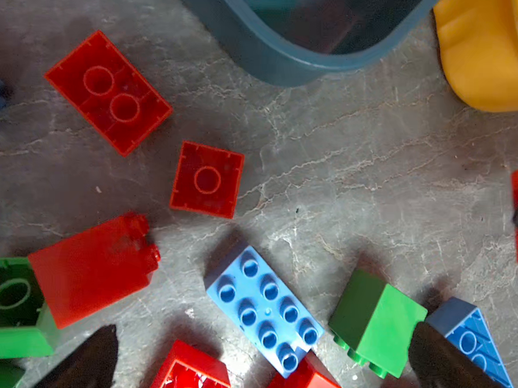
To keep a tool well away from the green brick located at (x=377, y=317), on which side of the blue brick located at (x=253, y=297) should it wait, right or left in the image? left
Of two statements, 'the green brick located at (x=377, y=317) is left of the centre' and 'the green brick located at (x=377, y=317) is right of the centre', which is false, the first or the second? the first
